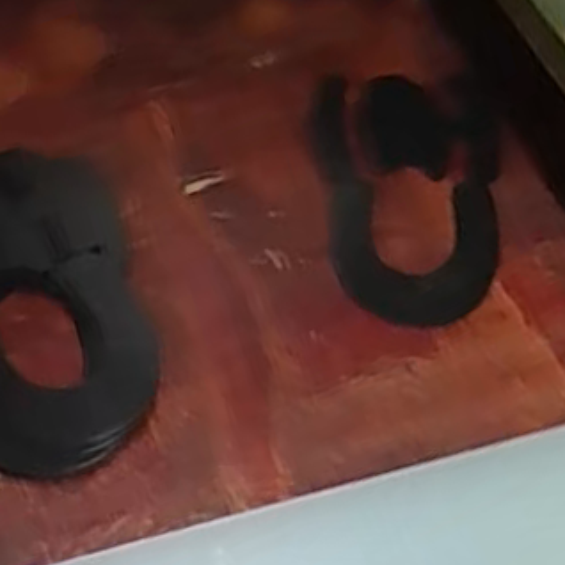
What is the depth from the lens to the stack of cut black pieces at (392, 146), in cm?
56.8
